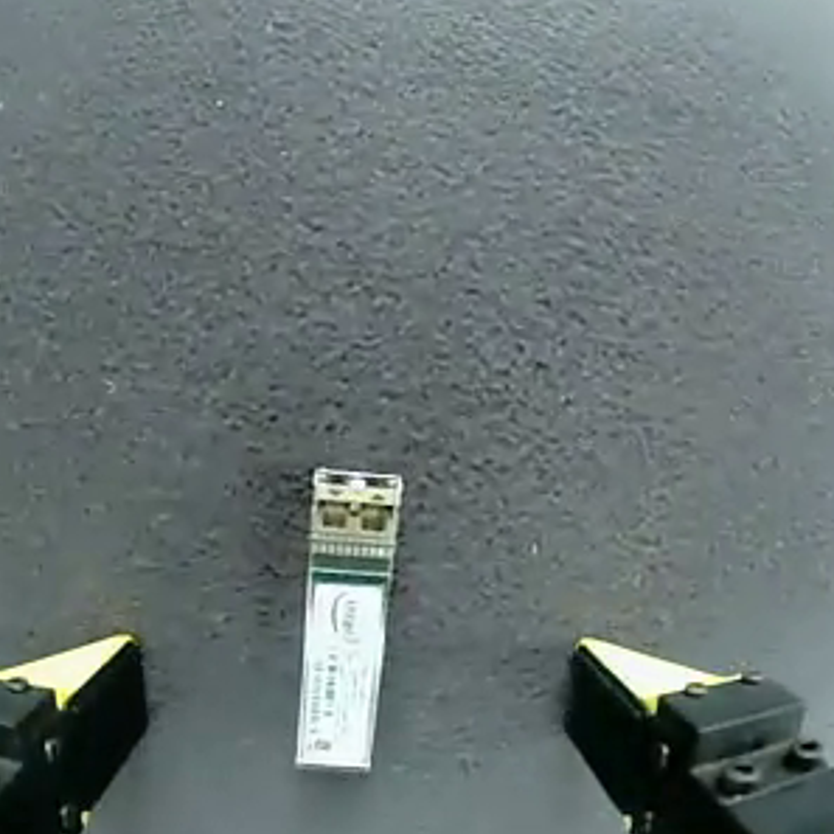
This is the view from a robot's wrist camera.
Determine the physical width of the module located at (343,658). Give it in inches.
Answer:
Best guess: 0.5 inches.
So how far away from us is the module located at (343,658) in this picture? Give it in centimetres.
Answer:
Around 9.3 centimetres.
